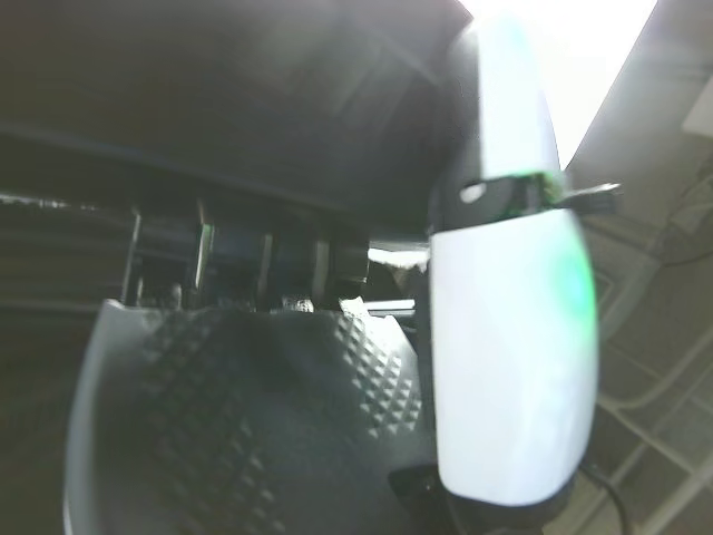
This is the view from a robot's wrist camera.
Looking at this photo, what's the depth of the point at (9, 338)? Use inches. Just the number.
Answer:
17.8
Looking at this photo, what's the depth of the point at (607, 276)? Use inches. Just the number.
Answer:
81.4
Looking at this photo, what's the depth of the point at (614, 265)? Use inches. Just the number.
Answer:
80.5
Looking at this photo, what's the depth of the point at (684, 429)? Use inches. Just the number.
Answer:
75.6
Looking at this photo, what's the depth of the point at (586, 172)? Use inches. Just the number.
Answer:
82.3
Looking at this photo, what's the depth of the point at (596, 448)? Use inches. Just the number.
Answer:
84.7
